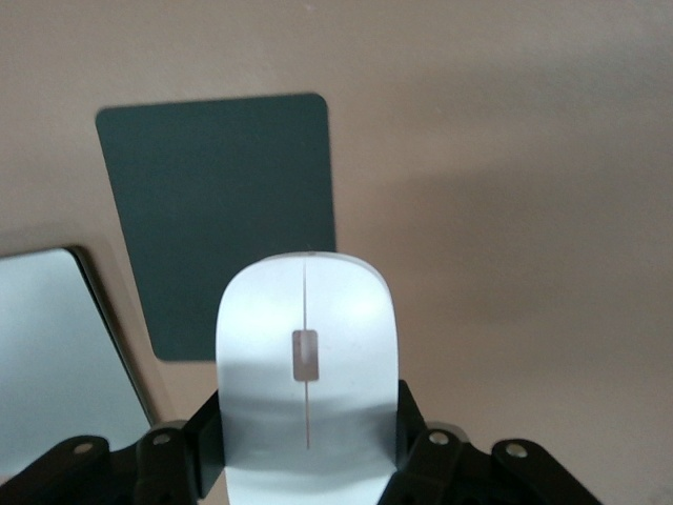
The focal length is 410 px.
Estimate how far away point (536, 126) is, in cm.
27.0
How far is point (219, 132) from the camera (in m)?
0.279
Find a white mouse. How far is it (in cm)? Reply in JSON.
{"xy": [307, 334], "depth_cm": 12.4}
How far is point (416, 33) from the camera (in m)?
0.254
